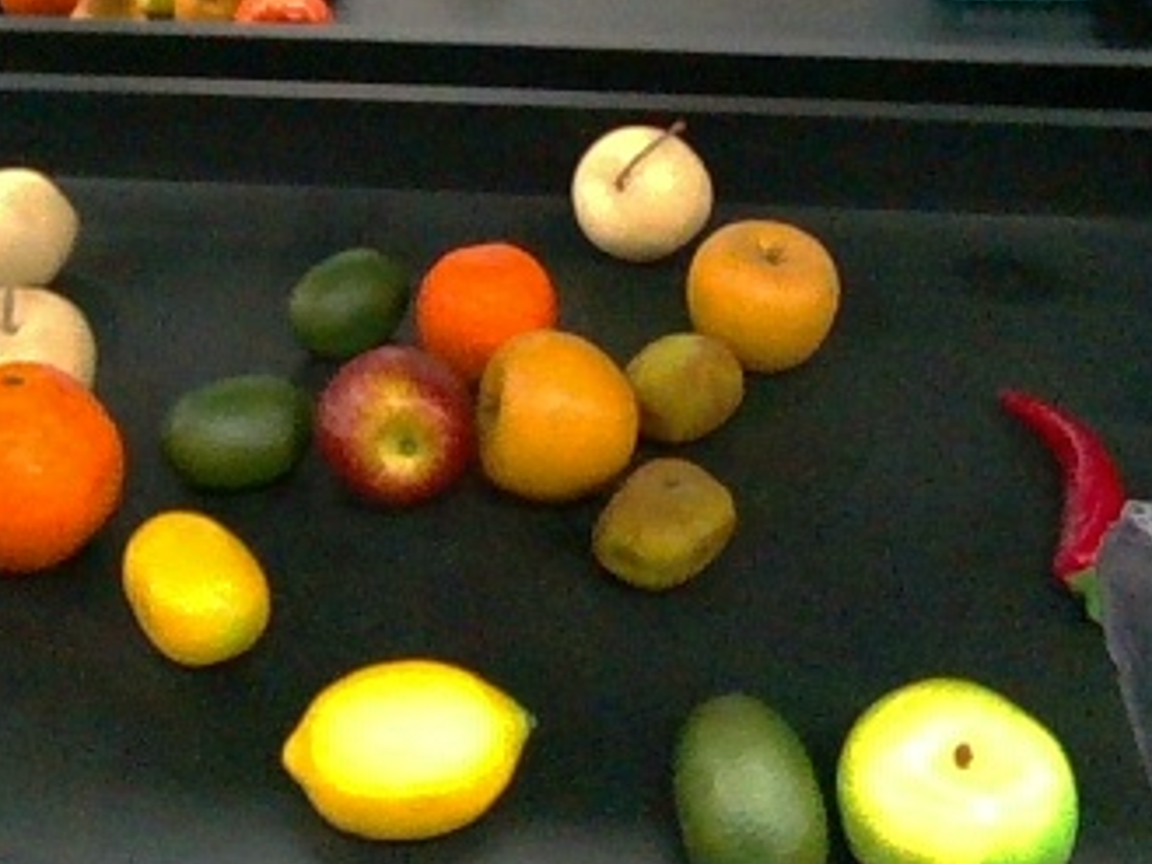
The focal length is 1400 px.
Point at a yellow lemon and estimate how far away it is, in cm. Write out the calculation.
Pixel: (407, 753)
Edge pixels: (320, 695), (492, 809)
Size in pixels = √((492 − 320)² + (809 − 695)²) = 206 px
Real size ≈ 8.0 cm
Distance = focal length × real size ÷ size in pixels = 1400 × 8.0 ÷ 206 = 54.4 cm
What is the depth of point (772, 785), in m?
0.53
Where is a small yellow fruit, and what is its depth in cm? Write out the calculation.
Pixel: (201, 585)
Edge pixels: (157, 513), (231, 660)
Size in pixels = √((231 − 157)² + (660 − 513)²) = 165 px
Real size ≈ 7.7 cm
Distance = focal length × real size ÷ size in pixels = 1400 × 7.7 ÷ 165 = 65.3 cm
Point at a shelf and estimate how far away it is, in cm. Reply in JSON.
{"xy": [863, 295], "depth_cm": 90.5}
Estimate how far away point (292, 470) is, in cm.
74.7
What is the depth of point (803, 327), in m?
0.81
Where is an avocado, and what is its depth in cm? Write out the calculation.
Pixel: (747, 802)
Edge pixels: (676, 817), (825, 796)
Size in pixels = √((825 − 676)² + (817 − 796)²) = 150 px
Real size ≈ 5.7 cm
Distance = focal length × real size ÷ size in pixels = 1400 × 5.7 ÷ 150 = 53.2 cm
